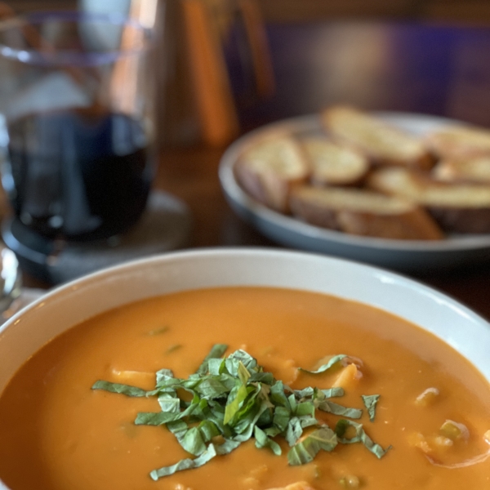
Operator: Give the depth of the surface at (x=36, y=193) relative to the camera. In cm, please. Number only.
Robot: 46.0
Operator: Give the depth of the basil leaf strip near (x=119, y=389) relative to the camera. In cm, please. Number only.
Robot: 33.8
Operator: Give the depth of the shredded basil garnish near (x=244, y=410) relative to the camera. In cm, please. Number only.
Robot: 31.8
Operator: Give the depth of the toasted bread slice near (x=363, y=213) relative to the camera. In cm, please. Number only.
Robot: 49.6
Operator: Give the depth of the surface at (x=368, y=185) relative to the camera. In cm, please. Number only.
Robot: 57.6
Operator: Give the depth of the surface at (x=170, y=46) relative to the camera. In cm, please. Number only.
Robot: 58.5
